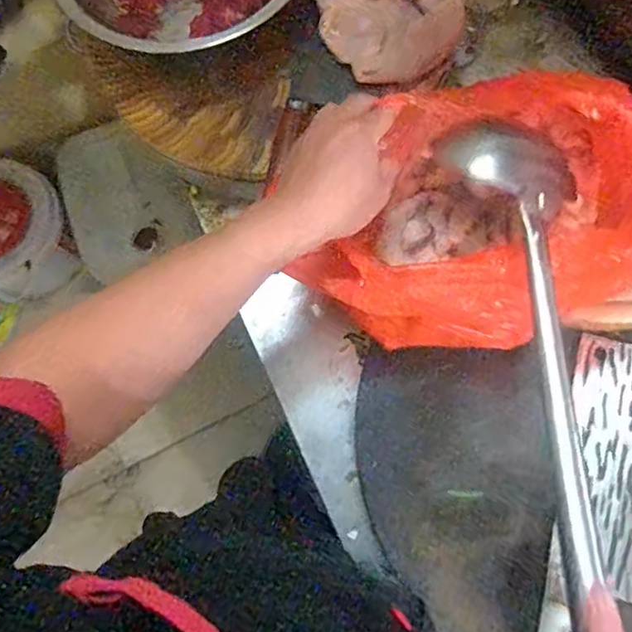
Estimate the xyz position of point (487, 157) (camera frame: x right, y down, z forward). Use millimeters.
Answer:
(130, -122, 447)

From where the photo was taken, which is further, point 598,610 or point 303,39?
point 303,39

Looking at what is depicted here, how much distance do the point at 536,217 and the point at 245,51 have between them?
32.2cm

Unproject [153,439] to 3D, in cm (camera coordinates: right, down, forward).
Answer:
(-34.3, 24.6, 134.9)

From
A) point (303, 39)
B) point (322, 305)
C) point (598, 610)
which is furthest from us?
point (322, 305)

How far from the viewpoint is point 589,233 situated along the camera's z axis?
0.500 m

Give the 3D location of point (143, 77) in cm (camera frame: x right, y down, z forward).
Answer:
(-17.2, -23.9, 57.2)

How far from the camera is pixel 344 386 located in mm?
613

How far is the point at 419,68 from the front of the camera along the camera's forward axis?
0.556 meters

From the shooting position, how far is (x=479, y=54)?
66.1 cm

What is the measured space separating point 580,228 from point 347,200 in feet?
0.738

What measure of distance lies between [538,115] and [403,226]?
6.37 inches

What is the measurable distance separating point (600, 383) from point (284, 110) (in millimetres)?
377

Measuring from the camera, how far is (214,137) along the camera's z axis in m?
0.569

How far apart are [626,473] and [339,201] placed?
34.8 cm

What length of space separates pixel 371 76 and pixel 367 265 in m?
0.209

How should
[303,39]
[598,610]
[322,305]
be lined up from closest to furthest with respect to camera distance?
[598,610], [303,39], [322,305]

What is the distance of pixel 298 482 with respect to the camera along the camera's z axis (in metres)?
0.604

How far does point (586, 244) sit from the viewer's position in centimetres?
48.9

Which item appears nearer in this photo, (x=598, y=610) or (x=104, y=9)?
(x=598, y=610)

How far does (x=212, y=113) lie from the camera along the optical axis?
56.7 centimetres

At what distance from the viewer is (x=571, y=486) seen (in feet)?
1.227
